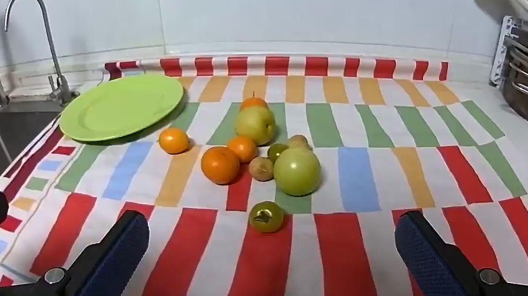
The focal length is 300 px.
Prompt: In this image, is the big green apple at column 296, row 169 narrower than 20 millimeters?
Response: No.

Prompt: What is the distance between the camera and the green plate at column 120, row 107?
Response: Approx. 458 millimeters.

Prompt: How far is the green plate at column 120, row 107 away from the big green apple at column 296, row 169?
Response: Approx. 335 millimeters.

